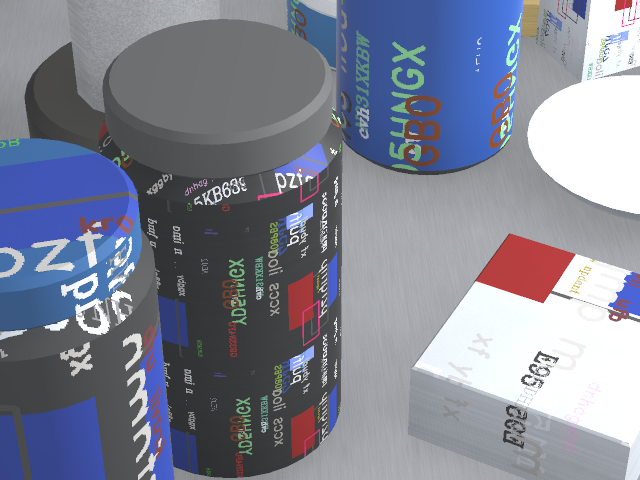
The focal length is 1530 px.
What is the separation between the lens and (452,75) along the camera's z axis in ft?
1.93

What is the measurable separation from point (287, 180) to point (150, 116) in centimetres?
4.1

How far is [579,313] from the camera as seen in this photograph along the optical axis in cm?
50.7

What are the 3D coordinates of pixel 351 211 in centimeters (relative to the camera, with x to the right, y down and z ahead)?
(1.2, -1.1, 60.3)

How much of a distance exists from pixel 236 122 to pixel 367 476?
139mm

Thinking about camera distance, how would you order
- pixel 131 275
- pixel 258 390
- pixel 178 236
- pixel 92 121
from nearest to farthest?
1. pixel 131 275
2. pixel 178 236
3. pixel 258 390
4. pixel 92 121

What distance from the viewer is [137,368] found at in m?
0.37

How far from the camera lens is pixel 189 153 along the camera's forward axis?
411 mm

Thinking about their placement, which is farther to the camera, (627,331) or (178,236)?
(627,331)

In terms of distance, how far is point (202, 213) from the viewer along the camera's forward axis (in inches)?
16.52

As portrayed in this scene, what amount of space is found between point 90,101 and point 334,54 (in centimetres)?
12.5

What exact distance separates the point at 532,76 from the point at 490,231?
116 millimetres

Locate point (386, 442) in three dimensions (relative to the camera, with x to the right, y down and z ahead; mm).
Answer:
(22, 67, 504)

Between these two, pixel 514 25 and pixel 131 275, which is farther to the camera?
pixel 514 25

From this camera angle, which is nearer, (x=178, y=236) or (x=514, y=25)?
(x=178, y=236)

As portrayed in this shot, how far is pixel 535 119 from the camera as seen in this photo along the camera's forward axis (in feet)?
2.04

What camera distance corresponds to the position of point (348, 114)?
2.040 ft

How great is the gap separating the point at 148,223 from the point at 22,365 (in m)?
0.09

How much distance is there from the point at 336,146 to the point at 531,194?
0.19m

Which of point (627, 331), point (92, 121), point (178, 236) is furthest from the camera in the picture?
point (92, 121)

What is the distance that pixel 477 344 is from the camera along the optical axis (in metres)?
0.49

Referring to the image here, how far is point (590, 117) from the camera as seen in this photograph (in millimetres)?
639

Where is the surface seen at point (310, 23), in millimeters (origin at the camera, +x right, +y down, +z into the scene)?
(-4, -95, 674)
